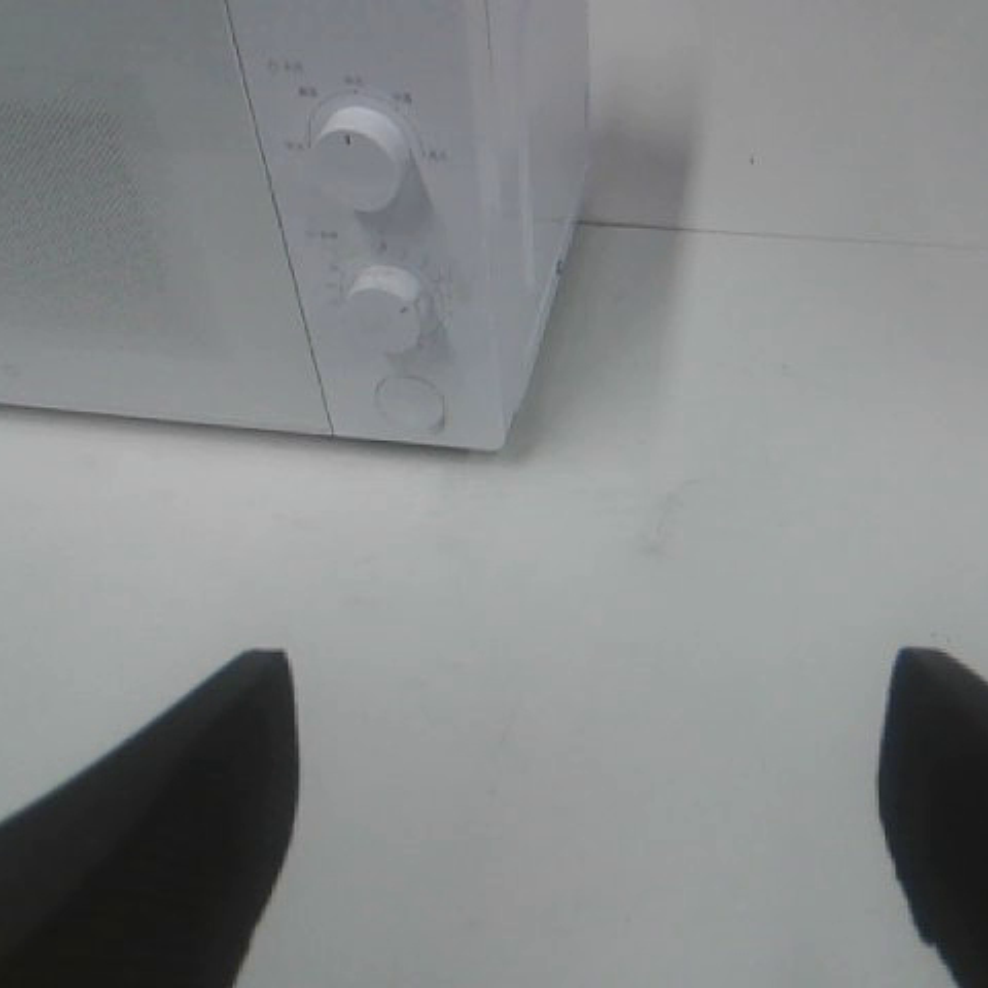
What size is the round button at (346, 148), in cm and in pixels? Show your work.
True size ≈ 3.8 cm
Endpoints: (314, 132), (404, 178)
Size in the image = sqrt((404 - 314)^2 + (178 - 132)^2) = 101 px
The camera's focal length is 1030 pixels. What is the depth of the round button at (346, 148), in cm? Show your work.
Distance from the camera = focal length * true size / size in the image = 1030 * 3.8 / 101 = 38.8 cm
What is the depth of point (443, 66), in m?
0.393
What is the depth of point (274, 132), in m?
0.424
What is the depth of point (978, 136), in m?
0.793
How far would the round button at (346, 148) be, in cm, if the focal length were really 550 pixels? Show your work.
Distance from the camera = focal length * true size / size in the image = 550 * 3.8 / 101 = 20.7 cm
